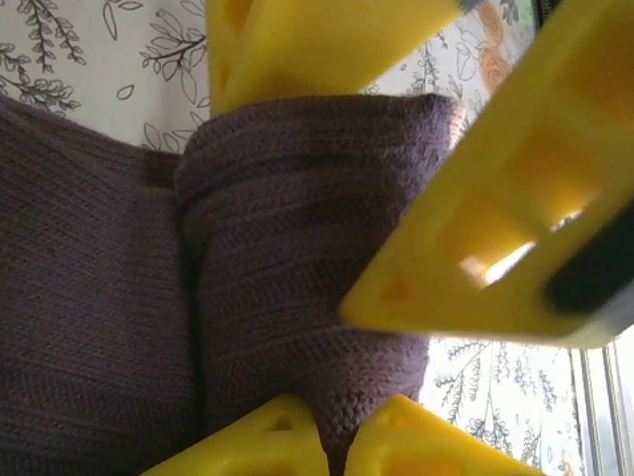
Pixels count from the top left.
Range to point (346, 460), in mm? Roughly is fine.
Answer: 72 mm
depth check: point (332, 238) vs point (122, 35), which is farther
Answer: point (122, 35)
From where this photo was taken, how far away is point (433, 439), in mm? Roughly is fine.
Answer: 74 mm
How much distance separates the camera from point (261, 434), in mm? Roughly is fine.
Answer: 78 mm
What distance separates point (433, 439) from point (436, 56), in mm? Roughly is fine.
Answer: 195 mm
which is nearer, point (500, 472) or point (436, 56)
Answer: point (500, 472)
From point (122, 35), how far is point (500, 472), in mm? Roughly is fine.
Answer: 120 mm
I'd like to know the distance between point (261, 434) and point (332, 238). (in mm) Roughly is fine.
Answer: 33 mm
